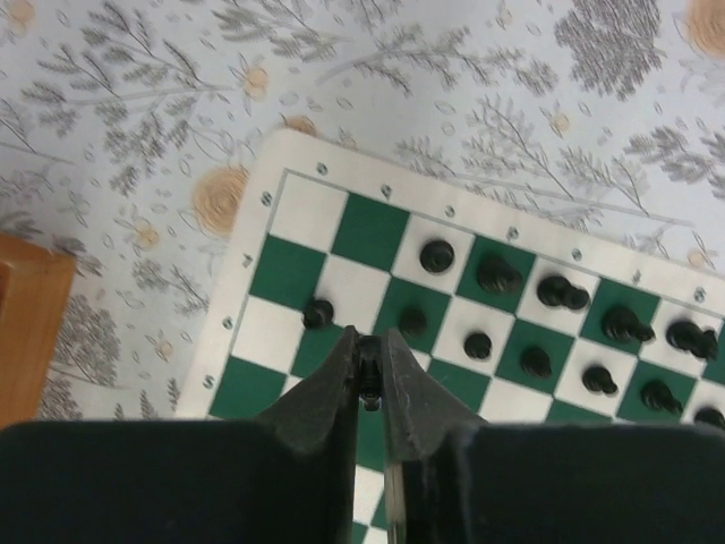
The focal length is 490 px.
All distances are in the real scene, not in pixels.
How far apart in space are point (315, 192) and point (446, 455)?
0.823 ft

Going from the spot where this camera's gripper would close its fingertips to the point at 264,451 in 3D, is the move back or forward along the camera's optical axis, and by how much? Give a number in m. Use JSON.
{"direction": "back", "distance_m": 0.116}

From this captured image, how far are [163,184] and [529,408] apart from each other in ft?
0.807

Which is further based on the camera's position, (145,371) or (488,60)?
(145,371)

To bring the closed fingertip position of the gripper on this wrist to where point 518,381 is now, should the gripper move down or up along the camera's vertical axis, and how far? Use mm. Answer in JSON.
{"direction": "down", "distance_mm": 43}

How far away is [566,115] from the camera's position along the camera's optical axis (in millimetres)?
266

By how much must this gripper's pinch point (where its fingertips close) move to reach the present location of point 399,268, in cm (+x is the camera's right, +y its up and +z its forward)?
(1.8, 2.2, 12.7)

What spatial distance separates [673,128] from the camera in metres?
0.263

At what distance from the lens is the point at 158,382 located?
29.2cm

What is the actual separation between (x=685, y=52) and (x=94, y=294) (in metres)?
0.359

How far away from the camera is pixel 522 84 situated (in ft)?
0.872

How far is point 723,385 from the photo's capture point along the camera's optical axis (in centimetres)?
27.0

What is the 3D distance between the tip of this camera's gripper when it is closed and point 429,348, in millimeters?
136

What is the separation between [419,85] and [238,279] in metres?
0.148

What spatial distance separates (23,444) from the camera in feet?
0.111

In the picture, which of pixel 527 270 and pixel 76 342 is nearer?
pixel 527 270

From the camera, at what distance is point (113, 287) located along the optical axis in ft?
0.948

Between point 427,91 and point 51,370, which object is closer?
point 427,91

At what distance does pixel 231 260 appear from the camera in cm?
28.2

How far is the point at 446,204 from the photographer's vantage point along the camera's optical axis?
272 mm

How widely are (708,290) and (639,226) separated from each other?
53 mm

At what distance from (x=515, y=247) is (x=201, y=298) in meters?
0.182

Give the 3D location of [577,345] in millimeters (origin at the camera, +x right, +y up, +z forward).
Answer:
(122, -41, 273)

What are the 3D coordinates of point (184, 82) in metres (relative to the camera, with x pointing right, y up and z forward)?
(-0.100, 0.106, 0.277)

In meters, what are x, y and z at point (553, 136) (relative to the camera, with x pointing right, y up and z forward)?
(0.105, 0.075, 0.267)
